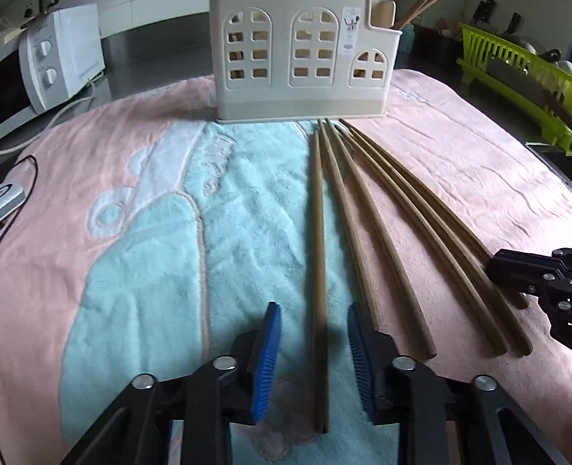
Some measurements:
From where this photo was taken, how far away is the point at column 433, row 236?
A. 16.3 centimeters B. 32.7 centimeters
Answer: A
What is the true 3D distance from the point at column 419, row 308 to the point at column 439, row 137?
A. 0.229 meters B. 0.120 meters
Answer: A
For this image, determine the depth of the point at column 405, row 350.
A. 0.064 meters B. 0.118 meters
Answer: B
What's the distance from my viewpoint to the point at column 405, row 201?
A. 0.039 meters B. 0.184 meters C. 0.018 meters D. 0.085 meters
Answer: B
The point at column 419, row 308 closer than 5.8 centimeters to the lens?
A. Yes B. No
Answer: B
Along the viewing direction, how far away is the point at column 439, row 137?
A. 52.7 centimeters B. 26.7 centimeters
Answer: B
